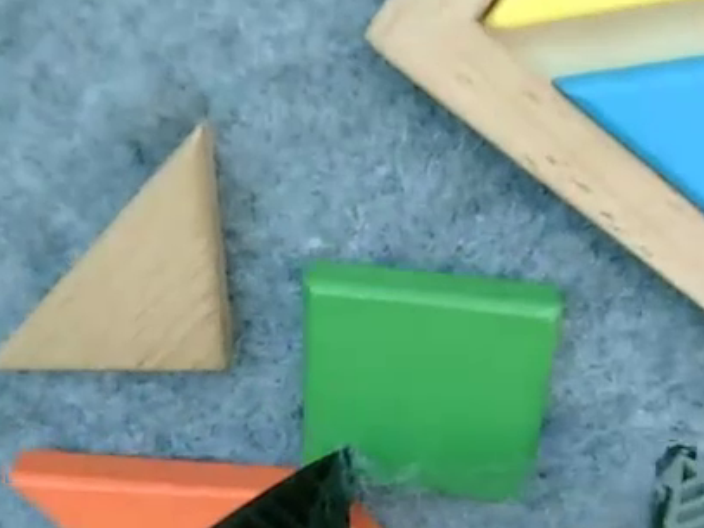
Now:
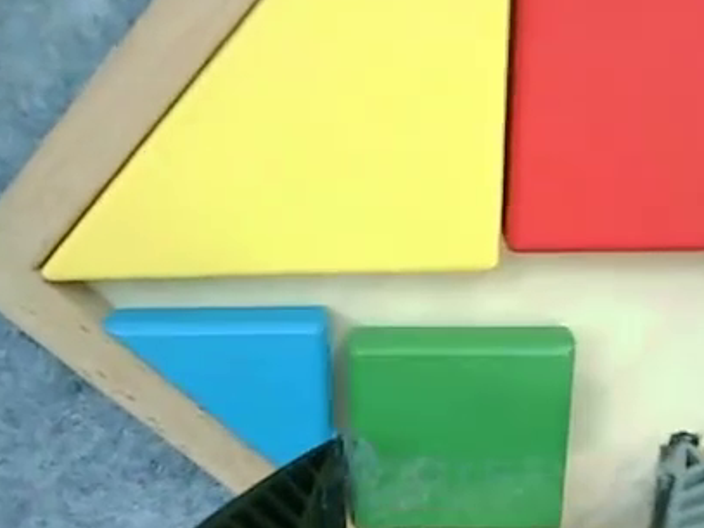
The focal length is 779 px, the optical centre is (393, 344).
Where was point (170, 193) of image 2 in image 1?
out of view
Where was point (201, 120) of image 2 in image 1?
out of view
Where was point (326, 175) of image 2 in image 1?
out of view
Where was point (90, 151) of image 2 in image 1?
out of view
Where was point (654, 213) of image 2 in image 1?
out of view
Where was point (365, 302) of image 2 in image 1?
out of view
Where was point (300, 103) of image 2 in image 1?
out of view
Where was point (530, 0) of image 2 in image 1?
out of view
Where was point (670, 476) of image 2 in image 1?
on the gripper
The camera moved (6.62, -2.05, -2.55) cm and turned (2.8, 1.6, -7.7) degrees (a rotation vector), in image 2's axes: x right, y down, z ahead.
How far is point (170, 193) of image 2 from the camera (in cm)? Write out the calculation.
Same point in image 1: out of view, so can't triangulate
Depth by eye ~ 11.2 cm
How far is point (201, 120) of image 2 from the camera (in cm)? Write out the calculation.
Same point in image 1: out of view, so can't triangulate
Depth by eye ~ 10.8 cm
